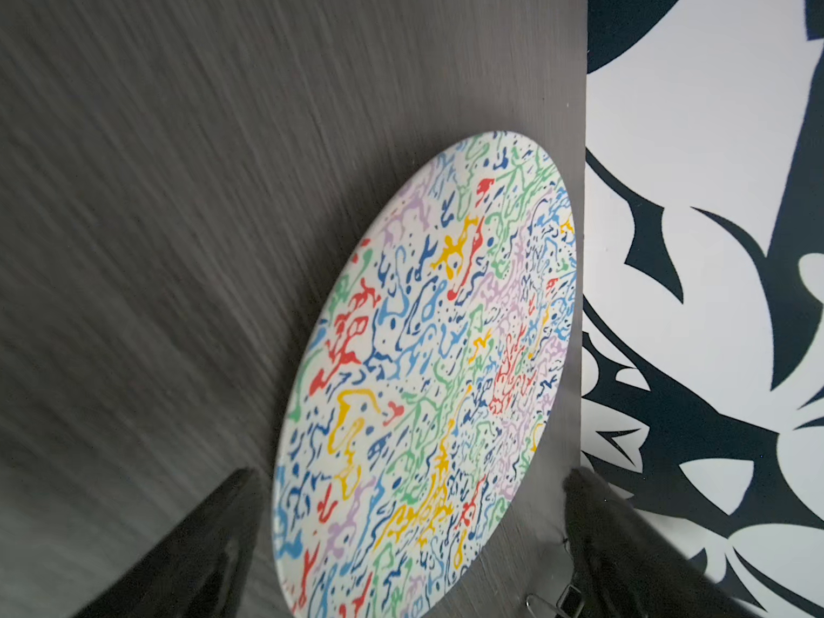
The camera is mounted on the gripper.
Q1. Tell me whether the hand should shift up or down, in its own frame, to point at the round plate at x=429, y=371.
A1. Down

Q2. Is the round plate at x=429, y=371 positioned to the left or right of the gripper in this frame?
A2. Right

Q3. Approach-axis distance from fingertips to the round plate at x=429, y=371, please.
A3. 7.8cm

